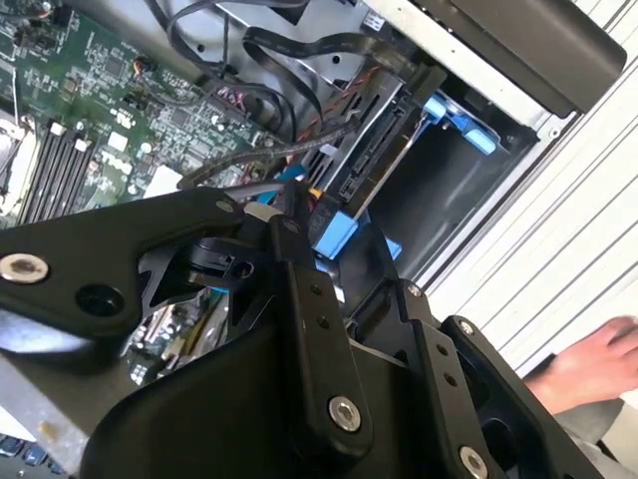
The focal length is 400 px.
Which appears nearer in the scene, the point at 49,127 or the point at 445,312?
the point at 49,127

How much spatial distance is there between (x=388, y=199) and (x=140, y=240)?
10.12 inches

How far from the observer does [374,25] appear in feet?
0.63

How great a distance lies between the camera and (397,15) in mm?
160

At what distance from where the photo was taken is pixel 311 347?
0.249ft

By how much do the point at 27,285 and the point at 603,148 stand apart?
41.4cm

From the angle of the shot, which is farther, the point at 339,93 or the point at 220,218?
the point at 339,93

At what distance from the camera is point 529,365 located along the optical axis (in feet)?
1.50

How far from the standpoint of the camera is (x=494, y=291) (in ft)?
1.34

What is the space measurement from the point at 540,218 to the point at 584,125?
0.288ft

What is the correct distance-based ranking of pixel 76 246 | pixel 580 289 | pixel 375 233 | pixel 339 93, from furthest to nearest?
pixel 580 289 > pixel 339 93 > pixel 375 233 > pixel 76 246

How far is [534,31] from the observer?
0.16 metres

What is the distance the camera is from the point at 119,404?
60mm

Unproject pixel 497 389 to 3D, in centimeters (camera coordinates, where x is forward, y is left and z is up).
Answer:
(10.0, -4.6, -3.9)

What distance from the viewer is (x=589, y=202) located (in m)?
0.36

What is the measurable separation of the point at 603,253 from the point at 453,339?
0.37 metres

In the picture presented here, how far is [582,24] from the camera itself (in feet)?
0.54

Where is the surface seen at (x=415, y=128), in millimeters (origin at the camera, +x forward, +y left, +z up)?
(200, -50, 55)

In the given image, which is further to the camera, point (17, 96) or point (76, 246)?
point (17, 96)

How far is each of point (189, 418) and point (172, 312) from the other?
1.195 ft

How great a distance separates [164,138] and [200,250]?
26.0 cm

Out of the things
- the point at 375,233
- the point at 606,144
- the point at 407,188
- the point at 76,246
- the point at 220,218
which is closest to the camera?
the point at 76,246

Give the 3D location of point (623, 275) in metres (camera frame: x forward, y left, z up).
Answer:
(0.400, -0.313, -0.039)
